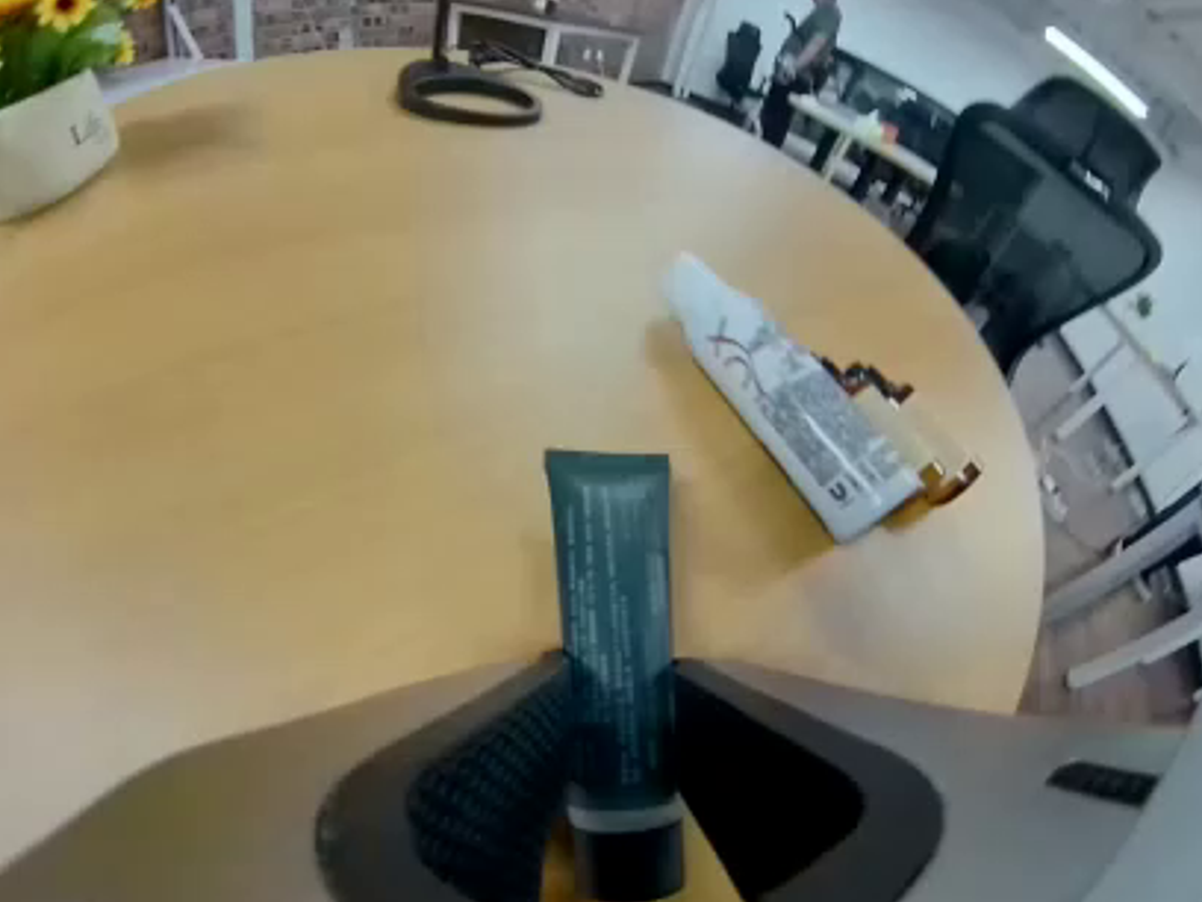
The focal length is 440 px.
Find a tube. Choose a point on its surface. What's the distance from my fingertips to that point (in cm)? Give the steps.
Where the fingertips would meet: pixel (638, 632), depth ≈ 11.0 cm
Tube: pixel (849, 473), depth ≈ 15.9 cm
Ahead = object depth − fingertip depth = 15.9 − 11.0 = 4.9 cm
Right of the fingertips ≈ 8.5 cm
Down from the fingertips ≈ -3.6 cm
Distance = √(ahead² + right² + down²) = √(4.9² + 8.5² + (-3.6)²) = 10.5 cm
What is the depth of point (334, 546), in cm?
12.2
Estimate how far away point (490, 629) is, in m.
0.12
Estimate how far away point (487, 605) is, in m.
0.12
